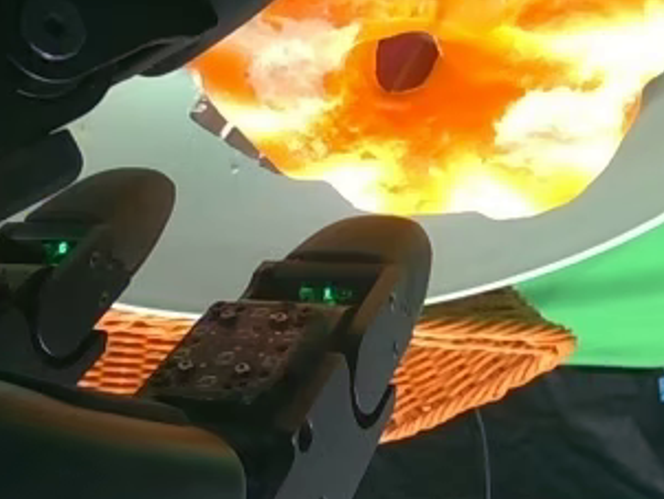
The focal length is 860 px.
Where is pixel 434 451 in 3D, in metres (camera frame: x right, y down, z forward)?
(0.120, 0.241, 1.034)

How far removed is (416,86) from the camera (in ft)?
0.66

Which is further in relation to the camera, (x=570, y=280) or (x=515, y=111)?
(x=570, y=280)

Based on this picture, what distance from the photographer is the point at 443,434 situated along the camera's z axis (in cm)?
104.8

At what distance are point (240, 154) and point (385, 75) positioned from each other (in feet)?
0.23

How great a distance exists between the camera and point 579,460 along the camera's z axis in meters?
1.11

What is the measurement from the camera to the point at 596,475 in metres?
1.11

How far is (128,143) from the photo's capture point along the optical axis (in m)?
0.23

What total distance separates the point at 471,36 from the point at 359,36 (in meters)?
0.02

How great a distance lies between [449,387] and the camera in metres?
0.47

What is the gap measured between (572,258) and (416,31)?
0.10m

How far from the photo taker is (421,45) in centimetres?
19.4

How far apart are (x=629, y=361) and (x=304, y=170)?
597 millimetres

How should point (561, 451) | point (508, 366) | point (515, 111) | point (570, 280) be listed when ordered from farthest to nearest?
point (561, 451) → point (570, 280) → point (508, 366) → point (515, 111)

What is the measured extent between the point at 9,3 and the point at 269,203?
187mm

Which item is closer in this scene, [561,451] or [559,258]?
[559,258]

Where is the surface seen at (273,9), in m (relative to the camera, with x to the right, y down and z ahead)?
(-0.012, -0.048, 0.172)

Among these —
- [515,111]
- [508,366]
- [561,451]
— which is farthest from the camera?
[561,451]

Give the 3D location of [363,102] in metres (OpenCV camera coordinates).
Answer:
(0.007, -0.034, 0.197)

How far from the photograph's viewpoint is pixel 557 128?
0.650 ft

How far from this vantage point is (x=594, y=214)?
0.25 m

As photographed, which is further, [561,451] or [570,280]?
[561,451]

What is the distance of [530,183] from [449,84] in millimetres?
33
